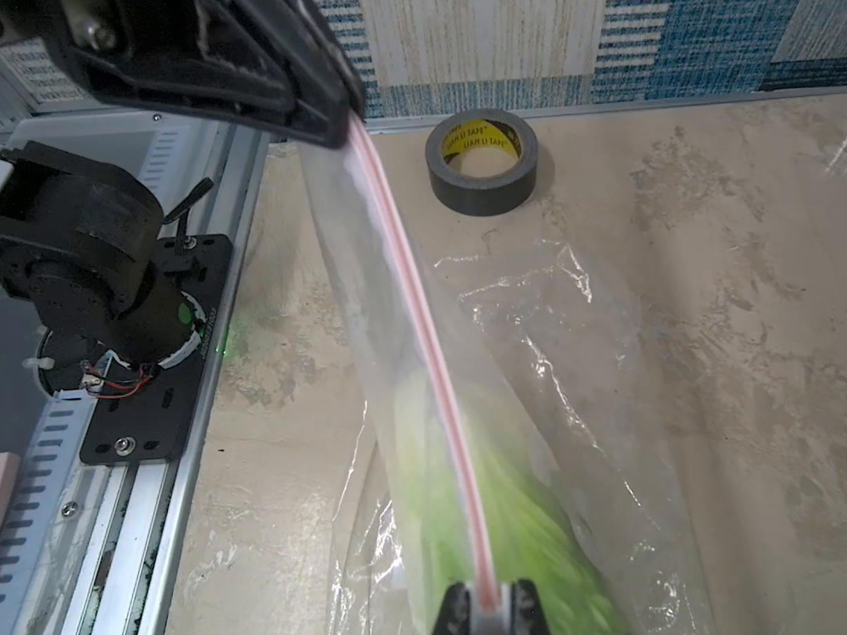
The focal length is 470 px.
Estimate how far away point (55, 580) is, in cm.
30.9
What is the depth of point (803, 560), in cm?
30.0
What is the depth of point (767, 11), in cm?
50.9
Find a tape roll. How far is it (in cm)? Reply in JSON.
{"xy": [481, 127], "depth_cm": 47.1}
